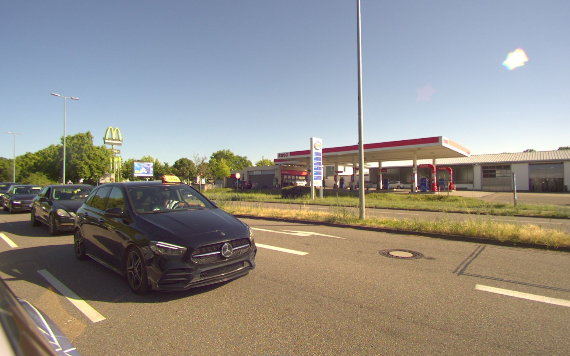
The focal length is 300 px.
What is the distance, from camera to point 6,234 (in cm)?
900

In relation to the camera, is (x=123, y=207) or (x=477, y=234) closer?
(x=123, y=207)

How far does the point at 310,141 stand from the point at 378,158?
749 inches

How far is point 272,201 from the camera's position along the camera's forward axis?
2945 cm

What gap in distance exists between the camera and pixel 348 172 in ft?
244

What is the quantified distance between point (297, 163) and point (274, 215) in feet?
133

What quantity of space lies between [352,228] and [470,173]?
49303 mm

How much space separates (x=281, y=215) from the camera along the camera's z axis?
37.7 feet

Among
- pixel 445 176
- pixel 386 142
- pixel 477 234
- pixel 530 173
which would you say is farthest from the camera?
pixel 530 173

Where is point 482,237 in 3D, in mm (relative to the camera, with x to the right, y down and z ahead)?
(4769, 1395, 6990)

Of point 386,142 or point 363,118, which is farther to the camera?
point 386,142

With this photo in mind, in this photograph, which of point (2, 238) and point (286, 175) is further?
point (286, 175)

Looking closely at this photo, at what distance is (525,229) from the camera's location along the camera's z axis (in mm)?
6974

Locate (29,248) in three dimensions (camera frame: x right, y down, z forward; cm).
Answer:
(-588, 162, 694)

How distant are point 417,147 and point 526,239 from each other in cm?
2766

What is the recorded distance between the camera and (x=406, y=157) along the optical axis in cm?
4342

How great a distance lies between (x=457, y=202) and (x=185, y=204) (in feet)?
75.2

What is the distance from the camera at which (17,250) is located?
6.80 m

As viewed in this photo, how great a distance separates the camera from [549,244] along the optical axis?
624cm

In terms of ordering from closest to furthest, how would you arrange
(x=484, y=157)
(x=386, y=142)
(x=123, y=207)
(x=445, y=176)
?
(x=123, y=207), (x=386, y=142), (x=445, y=176), (x=484, y=157)

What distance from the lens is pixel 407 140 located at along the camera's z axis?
3307 centimetres

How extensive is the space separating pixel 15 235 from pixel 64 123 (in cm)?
2640

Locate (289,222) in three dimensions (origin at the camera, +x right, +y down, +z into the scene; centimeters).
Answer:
(31, 161, 1068)
